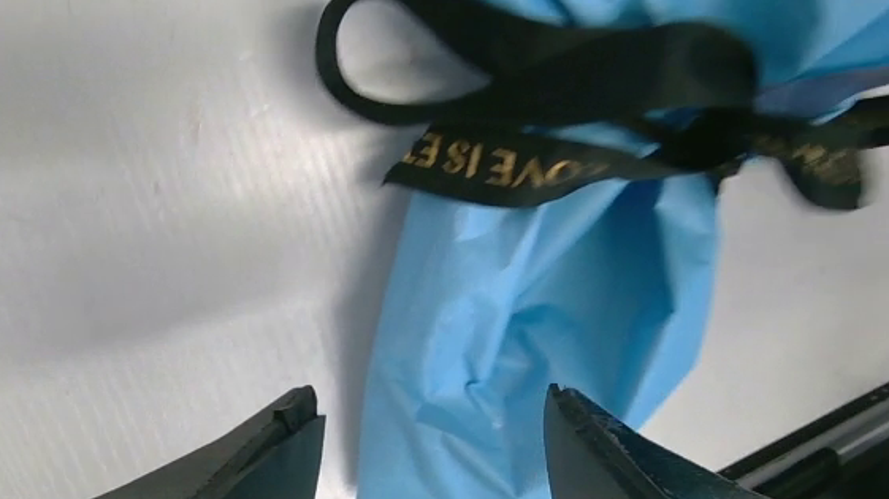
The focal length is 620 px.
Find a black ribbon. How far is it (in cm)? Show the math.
Pixel: (557, 75)
Edge pixels: (321, 74), (859, 151)
Span in the image = sqrt((859 - 321)**2 + (151 - 74)**2) = 543 px
Real span ~ 16.4 cm
Distance from the camera = focal length * real span / span in the image = 620 * 16.4 / 543 = 18.7 cm
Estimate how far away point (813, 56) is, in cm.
17.5
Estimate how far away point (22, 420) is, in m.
0.194
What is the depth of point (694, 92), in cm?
16.6
